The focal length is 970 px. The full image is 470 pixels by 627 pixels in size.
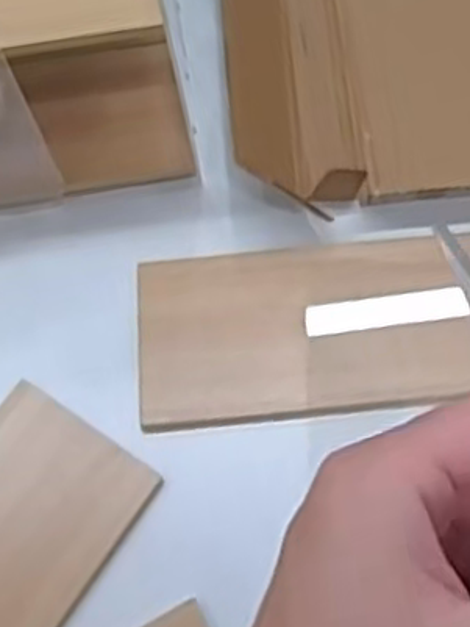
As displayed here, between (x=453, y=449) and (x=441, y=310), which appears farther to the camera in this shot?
(x=441, y=310)

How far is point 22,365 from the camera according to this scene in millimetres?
887

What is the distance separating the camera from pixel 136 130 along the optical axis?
0.91m

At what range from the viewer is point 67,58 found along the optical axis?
0.87 metres

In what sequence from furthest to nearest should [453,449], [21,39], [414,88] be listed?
[414,88] > [21,39] > [453,449]

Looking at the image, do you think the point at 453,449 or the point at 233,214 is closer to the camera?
the point at 453,449

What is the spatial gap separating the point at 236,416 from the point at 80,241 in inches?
8.65

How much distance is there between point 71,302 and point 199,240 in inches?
5.07

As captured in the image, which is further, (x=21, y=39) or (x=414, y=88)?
(x=414, y=88)

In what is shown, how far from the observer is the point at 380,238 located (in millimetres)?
889

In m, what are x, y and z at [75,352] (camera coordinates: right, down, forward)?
(-0.142, 0.033, 0.888)

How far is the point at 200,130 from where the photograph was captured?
967 millimetres

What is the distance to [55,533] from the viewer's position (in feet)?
2.64

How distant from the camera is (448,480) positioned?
246 mm

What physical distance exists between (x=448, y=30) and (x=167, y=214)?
35.4 centimetres

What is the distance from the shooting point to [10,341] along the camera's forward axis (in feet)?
2.93

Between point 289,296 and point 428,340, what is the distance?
0.13 meters

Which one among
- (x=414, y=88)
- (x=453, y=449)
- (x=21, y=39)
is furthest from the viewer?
(x=414, y=88)

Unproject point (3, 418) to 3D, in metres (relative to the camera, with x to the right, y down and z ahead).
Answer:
(-0.191, 0.084, 0.834)

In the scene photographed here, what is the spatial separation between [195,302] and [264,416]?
11.4 centimetres

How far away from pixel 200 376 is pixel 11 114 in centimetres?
27.2

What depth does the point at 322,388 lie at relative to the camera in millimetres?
845

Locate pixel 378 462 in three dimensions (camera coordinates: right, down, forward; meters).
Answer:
(0.036, 0.036, 0.244)
